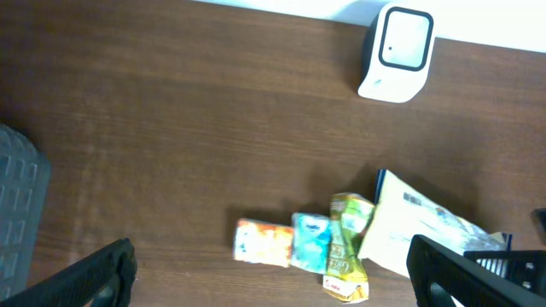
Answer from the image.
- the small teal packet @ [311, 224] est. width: 4.7 cm
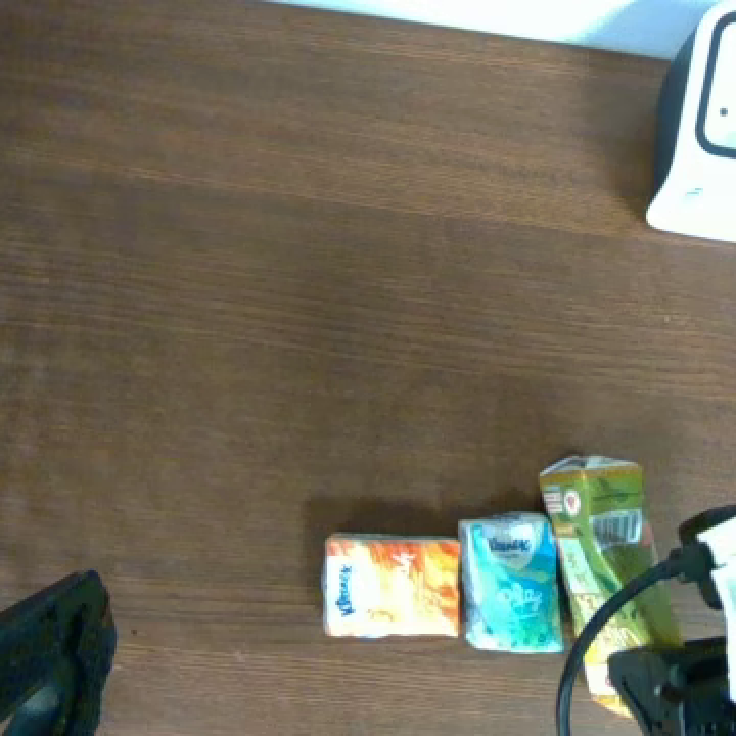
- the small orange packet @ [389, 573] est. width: 7.3 cm
